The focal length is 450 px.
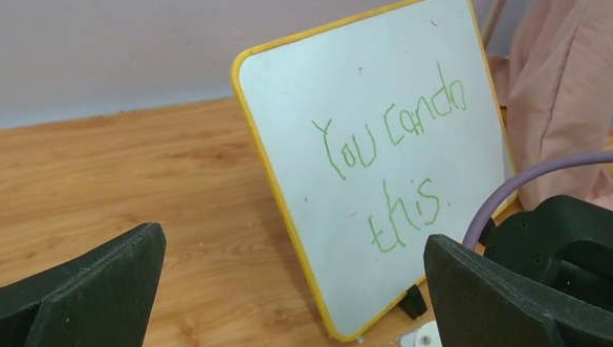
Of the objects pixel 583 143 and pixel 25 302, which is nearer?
pixel 25 302

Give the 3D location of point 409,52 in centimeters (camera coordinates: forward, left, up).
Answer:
(48.3, -10.8, 12.7)

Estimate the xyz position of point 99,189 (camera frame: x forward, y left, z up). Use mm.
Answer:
(579, 270, -21)

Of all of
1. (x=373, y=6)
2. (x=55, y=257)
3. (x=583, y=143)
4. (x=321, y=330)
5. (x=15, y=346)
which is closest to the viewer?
(x=15, y=346)

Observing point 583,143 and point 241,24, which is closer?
point 583,143

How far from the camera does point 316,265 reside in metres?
0.401

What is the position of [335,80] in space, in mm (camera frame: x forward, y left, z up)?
(421, -27, 86)

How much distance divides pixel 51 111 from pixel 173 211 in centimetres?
29.9

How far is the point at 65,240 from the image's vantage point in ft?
1.672

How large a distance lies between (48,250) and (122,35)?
13.21 inches

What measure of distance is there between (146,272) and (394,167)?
0.360 meters

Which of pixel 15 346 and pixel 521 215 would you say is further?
pixel 521 215

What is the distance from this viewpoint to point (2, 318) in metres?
0.069

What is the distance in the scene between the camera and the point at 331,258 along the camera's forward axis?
41.1cm

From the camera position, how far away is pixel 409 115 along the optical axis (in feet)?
1.568

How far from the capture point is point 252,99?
1.210 ft

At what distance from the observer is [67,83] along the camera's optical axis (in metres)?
0.673

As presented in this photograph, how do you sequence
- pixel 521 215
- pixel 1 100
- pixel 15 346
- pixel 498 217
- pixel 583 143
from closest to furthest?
pixel 15 346, pixel 521 215, pixel 583 143, pixel 498 217, pixel 1 100

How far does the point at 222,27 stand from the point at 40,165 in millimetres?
339

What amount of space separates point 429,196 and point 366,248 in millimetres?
105

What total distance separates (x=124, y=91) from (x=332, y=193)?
1.511 ft

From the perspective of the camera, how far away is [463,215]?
526 millimetres

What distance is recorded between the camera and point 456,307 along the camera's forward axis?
0.389ft
